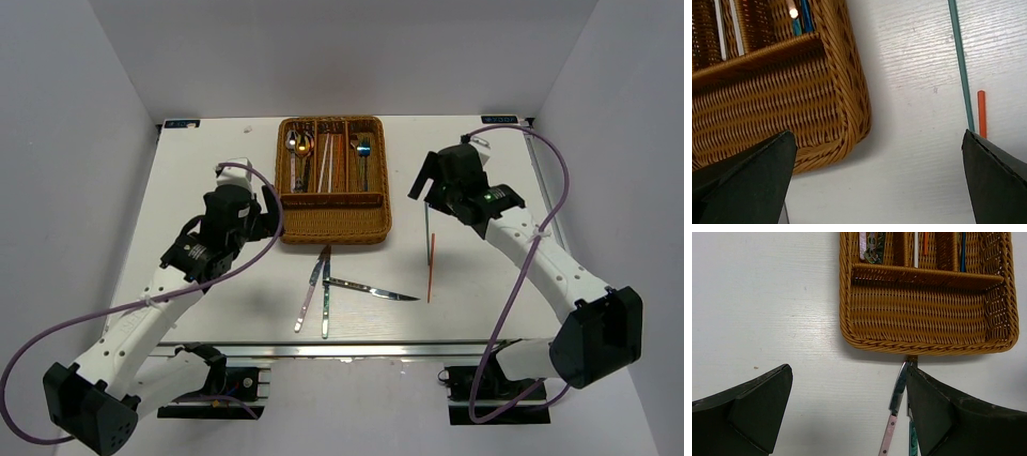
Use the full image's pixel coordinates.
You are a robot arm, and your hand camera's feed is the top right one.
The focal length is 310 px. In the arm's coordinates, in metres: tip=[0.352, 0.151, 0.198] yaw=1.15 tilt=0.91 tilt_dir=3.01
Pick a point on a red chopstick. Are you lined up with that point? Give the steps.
Red chopstick: pixel (981, 114)
Spot straight below the gripper: (947, 116)
Offset right in the picture ≈ 0.035 m
Offset up in the picture ≈ 0.003 m
Picture right, in the arm's axes = (cos(yaw), sin(yaw)) = (cos(1.15), sin(1.15)) = (0.408, 0.913)
Picture up, in the arm's axes = (-sin(yaw), cos(yaw)) = (-0.913, 0.408)
Move = offset right × picture right + offset up × picture up = 0.035 × (0.408, 0.913) + 0.003 × (-0.913, 0.408) = (0.012, 0.033) m
Target = tip + move = (0.352, 0.151) + (0.012, 0.033) = (0.364, 0.184) m
Distance to move = √(0.012² + 0.033²) = 0.035 m
Lined up (within 0.02 m)? 0.035 ≥ 0.02, so no
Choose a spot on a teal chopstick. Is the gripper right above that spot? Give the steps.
Teal chopstick: pixel (959, 52)
Spot straight below the gripper: (947, 116)
Offset right in the picture ≈ 0.012 m
Offset up in the picture ≈ 0.064 m
Picture right, in the arm's axes = (cos(yaw), sin(yaw)) = (cos(1.15), sin(1.15)) = (0.408, 0.913)
Picture up, in the arm's axes = (-sin(yaw), cos(yaw)) = (-0.913, 0.408)
Move = offset right × picture right + offset up × picture up = 0.012 × (0.408, 0.913) + 0.064 × (-0.913, 0.408) = (-0.054, 0.037) m
Target = tip + move = (0.352, 0.151) + (-0.054, 0.037) = (0.298, 0.188) m
Distance to move = √((-0.054)² + 0.037²) = 0.065 m
Lined up (within 0.02 m)? 0.065 ≥ 0.02, so no
